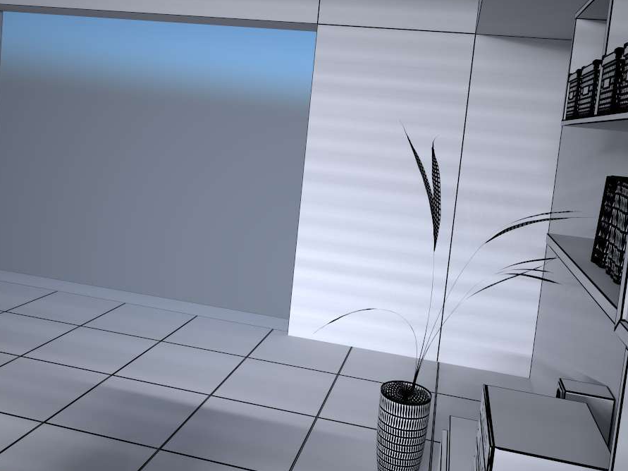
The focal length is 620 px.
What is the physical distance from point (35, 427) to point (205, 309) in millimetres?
2031

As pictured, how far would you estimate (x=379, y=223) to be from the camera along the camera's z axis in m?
4.30

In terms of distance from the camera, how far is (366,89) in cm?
418

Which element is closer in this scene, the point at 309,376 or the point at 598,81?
the point at 598,81

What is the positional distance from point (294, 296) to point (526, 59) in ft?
7.41

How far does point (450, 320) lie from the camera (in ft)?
14.1

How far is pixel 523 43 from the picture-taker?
3908 mm

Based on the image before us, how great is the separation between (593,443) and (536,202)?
2.46 meters

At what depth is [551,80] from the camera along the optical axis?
391 centimetres

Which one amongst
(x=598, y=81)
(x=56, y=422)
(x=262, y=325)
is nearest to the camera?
(x=598, y=81)

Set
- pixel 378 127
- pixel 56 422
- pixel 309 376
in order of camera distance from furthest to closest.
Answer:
pixel 378 127
pixel 309 376
pixel 56 422

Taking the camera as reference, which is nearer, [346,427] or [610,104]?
[610,104]

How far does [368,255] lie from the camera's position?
436cm

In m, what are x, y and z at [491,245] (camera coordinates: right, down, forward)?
(1.18, 0.06, 4.16)

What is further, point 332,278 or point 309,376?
point 332,278

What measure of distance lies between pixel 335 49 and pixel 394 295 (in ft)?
5.74

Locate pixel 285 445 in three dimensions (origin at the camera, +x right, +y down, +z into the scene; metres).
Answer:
(-0.13, 1.00, 3.08)

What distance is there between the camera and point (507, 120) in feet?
13.1

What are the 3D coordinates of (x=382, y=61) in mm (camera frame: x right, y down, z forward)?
(465, -1177, 4122)

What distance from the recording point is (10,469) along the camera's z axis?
2674mm

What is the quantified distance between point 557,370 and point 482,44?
6.72 feet

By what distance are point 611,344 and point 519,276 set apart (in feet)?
5.86

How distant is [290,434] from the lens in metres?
3.19
